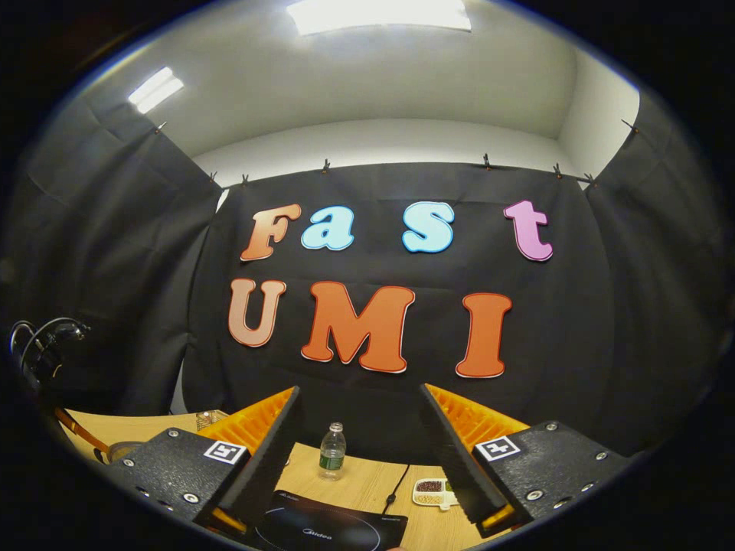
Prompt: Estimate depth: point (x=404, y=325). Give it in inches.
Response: 30.7 inches

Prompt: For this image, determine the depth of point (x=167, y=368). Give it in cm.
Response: 74.6 centimetres

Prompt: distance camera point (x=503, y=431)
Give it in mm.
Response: 74 millimetres

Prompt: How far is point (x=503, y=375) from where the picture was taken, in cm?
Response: 63.1 centimetres

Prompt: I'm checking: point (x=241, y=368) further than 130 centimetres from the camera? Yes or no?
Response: no

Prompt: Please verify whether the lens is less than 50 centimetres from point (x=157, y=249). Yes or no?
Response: no

